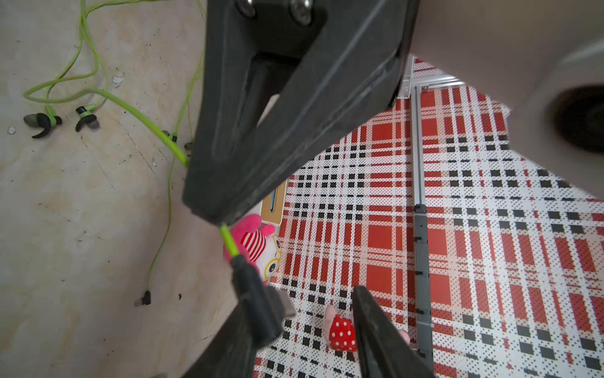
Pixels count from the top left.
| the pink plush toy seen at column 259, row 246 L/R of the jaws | left |
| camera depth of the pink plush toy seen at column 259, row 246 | 20.2 inches |
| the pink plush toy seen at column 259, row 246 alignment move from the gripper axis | left by 4.5 inches, down by 10.4 inches |
